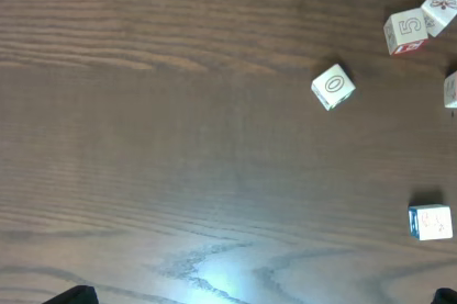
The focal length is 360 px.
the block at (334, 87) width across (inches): 1.3
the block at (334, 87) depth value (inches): 13.5
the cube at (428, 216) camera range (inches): 13.2
